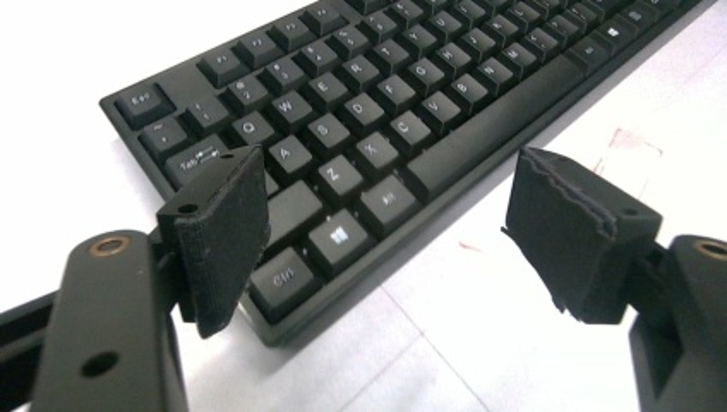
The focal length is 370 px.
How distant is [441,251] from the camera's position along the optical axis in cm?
15.0

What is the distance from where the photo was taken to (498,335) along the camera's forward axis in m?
0.136

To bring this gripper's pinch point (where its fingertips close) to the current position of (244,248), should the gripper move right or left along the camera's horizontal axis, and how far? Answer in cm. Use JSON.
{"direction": "left", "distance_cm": 3.4}

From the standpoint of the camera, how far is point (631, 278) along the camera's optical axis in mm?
73

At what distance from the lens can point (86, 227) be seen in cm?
14.5

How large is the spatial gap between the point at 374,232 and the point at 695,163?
168 millimetres

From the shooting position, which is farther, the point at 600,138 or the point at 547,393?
the point at 600,138

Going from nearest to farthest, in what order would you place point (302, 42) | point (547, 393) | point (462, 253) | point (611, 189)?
point (611, 189), point (547, 393), point (462, 253), point (302, 42)

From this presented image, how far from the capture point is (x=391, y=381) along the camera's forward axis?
12.6cm

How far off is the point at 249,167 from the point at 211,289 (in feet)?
0.110

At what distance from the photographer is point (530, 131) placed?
166 mm

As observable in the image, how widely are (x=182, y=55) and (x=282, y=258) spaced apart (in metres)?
0.133

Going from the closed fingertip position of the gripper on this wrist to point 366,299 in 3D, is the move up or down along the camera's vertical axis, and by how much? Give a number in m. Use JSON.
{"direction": "down", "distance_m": 0.039}

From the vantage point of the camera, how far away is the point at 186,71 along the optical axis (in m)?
0.164

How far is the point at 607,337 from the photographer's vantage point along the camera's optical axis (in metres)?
0.138

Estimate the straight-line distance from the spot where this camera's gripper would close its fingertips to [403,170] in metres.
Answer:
0.042

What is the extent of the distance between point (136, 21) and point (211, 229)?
0.618 ft

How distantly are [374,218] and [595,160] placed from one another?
0.119 meters

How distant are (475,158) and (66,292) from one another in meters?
0.137

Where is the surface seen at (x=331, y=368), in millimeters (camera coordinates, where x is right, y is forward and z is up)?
(-11, 127, -55)

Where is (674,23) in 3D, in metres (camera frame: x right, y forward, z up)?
(0.180, 0.214, 0.106)

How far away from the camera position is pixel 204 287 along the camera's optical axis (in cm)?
7.6

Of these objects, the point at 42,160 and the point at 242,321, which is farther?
the point at 42,160

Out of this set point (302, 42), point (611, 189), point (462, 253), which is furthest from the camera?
point (302, 42)

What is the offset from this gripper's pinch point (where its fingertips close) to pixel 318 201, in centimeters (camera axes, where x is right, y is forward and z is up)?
(-2.1, 2.9, -0.3)

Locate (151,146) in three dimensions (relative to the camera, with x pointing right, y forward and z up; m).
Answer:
(-0.082, 0.143, 0.023)

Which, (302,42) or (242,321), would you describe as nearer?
(242,321)
